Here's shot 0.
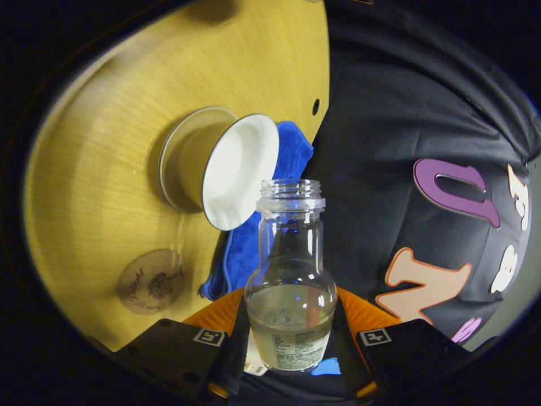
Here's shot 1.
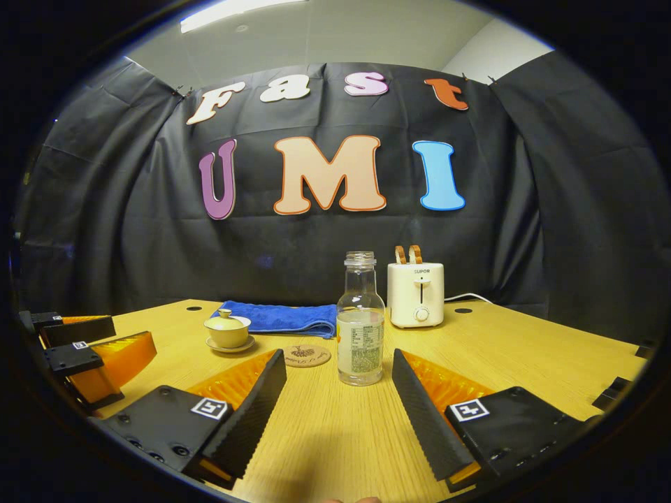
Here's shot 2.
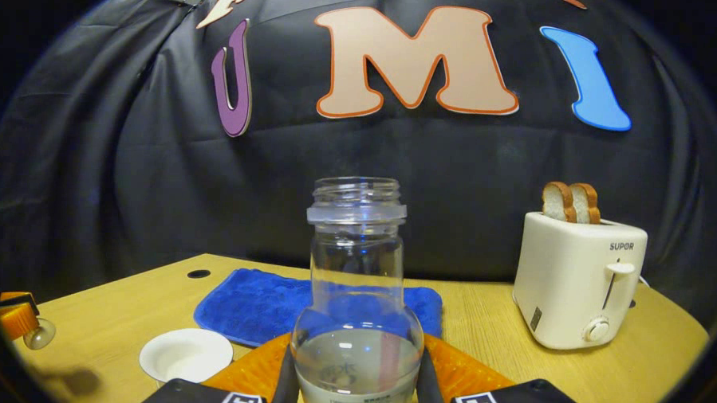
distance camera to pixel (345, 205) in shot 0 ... 47.1 cm
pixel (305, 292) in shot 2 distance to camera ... 35.8 cm
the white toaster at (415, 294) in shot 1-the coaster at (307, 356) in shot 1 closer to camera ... the coaster
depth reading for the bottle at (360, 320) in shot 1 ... 25.7 cm
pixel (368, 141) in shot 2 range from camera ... 47.3 cm
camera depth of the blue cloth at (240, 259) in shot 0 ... 28.7 cm
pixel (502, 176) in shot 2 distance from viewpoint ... 40.6 cm
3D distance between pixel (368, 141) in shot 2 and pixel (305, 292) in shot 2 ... 32.6 cm
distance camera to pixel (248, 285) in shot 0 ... 10.0 cm
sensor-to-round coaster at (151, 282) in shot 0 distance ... 15.1 cm
